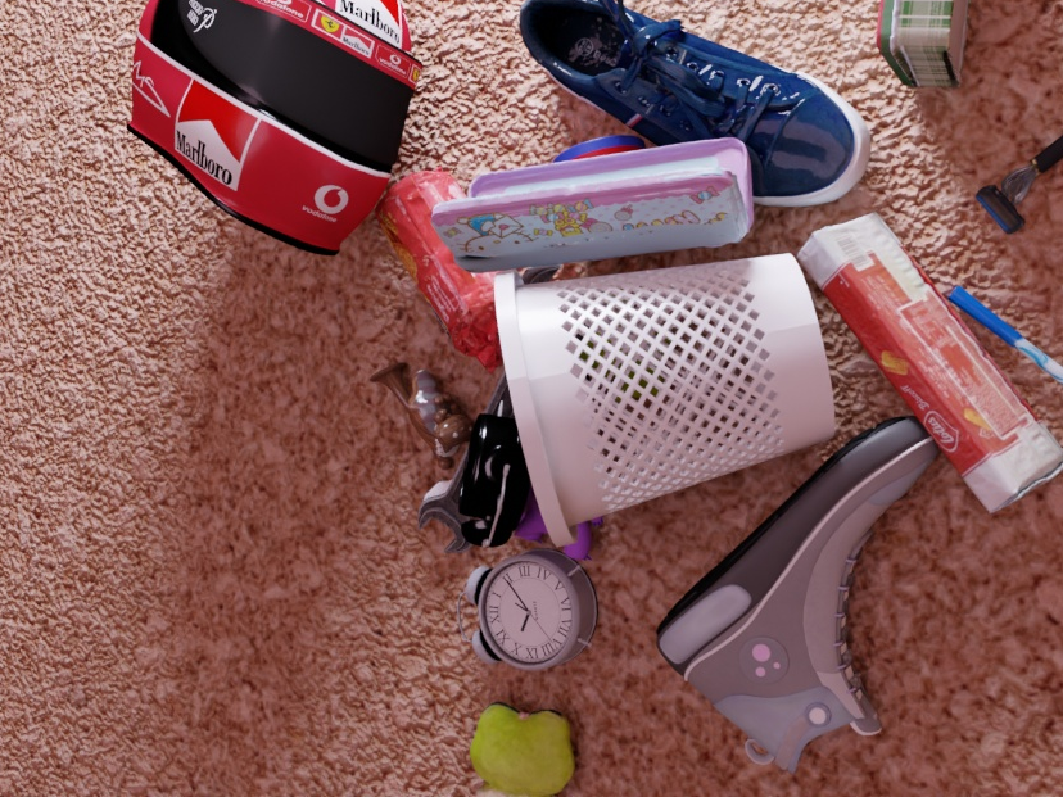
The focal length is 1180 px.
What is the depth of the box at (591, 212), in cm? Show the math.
Edges: (431, 224), (751, 188)
Physical size across the line of sight ≈ 22.3 cm
Apparent size = √((751 − 431)² + (224 − 188)²) = 322 px
Distance from the camera = focal length × physical size / apparent size = 1180 × 22.3 / 322 = 81.7 cm
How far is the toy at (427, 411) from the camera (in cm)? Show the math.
Edges: (389, 364), (463, 448)
Physical size across the line of sight ≈ 9.4 cm
Apparent size = √((463 − 389)² + (448 − 364)²) = 112 px
Distance from the camera = focal length × physical size / apparent size = 1180 × 9.4 / 112 = 99.0 cm
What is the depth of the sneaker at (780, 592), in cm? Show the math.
Edges: (687, 683), (938, 450)
Physical size across the line of sight ≈ 24.0 cm
Apparent size = √((938 − 687)² + (683 − 450)²) = 342 px
Distance from the camera = focal length × physical size / apparent size = 1180 × 24.0 / 342 = 82.8 cm
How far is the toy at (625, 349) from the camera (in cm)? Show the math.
Edges: (611, 295), (641, 399)
Physical size across the line of sight ≈ 8.5 cm
Apparent size = √((641 − 611)² + (399 − 295)²) = 108 px
Distance from the camera = focal length × physical size / apparent size = 1180 × 8.5 / 108 = 92.9 cm
